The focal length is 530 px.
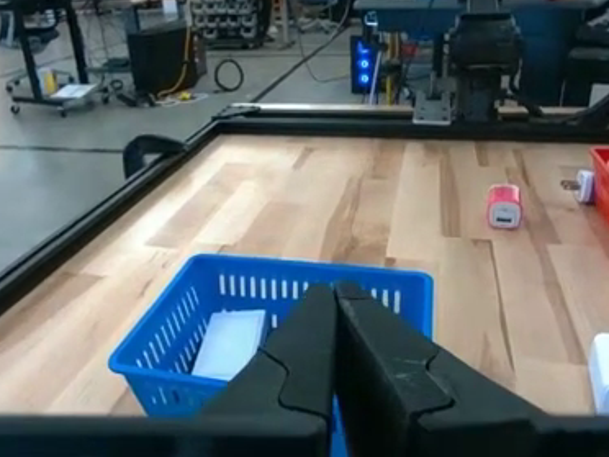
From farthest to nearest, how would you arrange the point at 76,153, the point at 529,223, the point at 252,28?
the point at 252,28 > the point at 76,153 > the point at 529,223

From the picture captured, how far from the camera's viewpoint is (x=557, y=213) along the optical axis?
1.656 ft

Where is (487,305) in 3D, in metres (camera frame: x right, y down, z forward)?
(0.130, 0.055, 0.385)

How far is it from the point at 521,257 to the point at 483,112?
32.1 cm

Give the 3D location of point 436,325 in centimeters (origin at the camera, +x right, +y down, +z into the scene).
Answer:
(9.0, 6.6, 36.8)

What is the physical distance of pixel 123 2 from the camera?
14.241ft

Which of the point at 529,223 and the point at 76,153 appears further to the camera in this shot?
the point at 76,153

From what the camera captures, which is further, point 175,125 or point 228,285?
point 175,125

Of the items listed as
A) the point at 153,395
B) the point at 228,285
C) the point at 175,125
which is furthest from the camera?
the point at 175,125

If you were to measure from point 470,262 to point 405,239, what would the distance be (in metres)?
0.06

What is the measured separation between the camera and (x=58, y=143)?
336.5cm

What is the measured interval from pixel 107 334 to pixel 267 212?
216 mm

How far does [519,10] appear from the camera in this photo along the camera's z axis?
904 mm

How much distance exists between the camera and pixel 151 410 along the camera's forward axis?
0.26 metres

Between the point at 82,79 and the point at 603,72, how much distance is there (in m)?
4.14

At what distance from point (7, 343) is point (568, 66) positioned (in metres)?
0.95

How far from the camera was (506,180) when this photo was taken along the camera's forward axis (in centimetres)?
58.2

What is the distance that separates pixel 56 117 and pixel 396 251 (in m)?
4.06

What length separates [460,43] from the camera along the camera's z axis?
26.04 inches

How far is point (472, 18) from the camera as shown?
2.144 ft

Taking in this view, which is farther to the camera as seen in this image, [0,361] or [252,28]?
[252,28]

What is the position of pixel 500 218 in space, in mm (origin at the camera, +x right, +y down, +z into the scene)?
(175, -9, 483)

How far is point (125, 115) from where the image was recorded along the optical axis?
388.0cm
